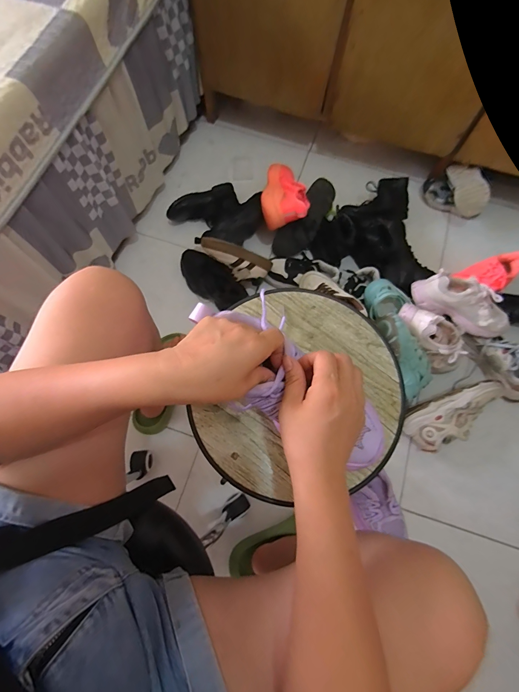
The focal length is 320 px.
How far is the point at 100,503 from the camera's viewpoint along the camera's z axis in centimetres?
38.7

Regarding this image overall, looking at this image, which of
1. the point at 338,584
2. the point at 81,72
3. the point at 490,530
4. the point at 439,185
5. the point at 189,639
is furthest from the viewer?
the point at 439,185

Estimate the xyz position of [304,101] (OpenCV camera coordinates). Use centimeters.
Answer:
(13.0, -70.0, 92.2)

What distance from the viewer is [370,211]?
906 mm

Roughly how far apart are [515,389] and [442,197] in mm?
596

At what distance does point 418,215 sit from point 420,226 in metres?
0.042

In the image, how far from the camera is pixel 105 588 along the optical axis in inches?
12.24

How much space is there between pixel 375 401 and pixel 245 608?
27.6 centimetres

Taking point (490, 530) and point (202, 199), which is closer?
point (490, 530)

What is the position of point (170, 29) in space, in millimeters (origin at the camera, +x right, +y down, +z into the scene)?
(-211, -750, 764)

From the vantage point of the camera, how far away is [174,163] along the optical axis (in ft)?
3.272

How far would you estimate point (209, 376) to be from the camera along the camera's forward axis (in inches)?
10.68

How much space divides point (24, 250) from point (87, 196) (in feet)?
0.653

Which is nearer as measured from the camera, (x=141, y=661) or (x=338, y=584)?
(x=338, y=584)

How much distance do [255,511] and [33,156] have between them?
2.715ft

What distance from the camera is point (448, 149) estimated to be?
2.894 ft

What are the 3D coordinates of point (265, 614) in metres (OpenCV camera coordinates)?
(0.006, 0.275, 0.331)

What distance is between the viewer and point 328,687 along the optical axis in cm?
23.6

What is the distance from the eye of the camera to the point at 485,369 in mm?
822

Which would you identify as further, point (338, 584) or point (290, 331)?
point (290, 331)

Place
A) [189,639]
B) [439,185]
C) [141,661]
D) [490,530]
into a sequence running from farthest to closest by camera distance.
[439,185]
[490,530]
[189,639]
[141,661]

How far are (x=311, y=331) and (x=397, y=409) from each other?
150mm

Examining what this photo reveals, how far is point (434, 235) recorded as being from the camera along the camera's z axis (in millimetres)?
951
